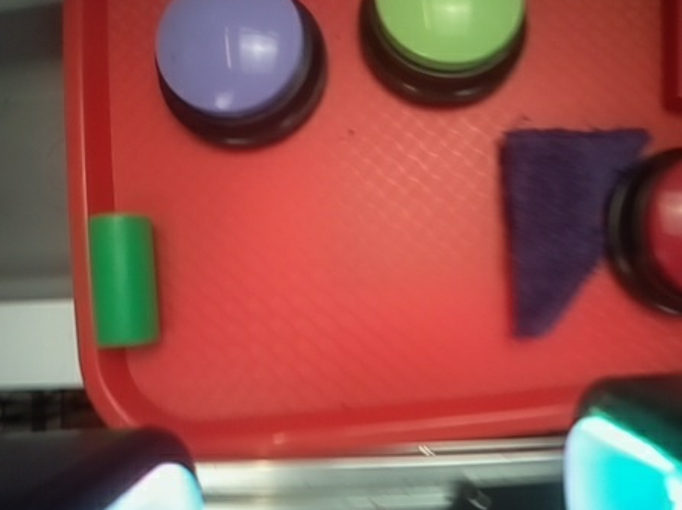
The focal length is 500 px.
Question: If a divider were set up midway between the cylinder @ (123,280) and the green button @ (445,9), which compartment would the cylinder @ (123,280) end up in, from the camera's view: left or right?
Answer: Left.

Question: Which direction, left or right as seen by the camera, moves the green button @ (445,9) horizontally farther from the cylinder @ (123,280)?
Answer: Right.

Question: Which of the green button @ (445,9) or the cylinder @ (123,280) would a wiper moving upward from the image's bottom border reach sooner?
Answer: The cylinder.

